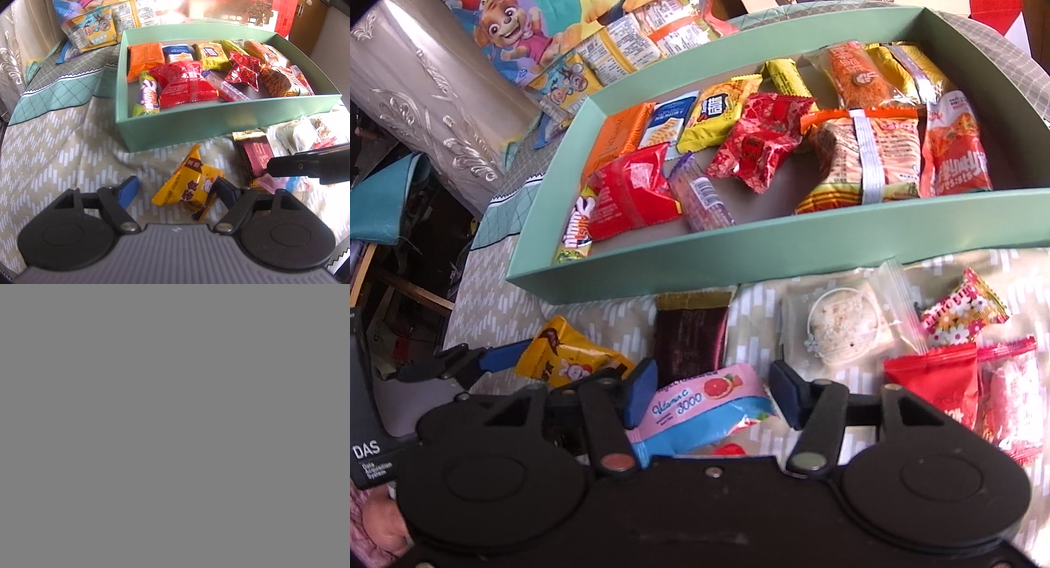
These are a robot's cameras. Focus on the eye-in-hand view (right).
Are the camera and the red pack at <933, 385> separated by more than 2 inches?

yes

How much extra distance from the camera does the flowered candy at <963, 314> have compared with pixel <921, 403>?

around 2.1 inches

Please report the distance between the lens and pixel <691, 316>.

around 7.6 inches

Need to know the nearer one: pixel <662, 293> or pixel <564, 164>.

pixel <662, 293>

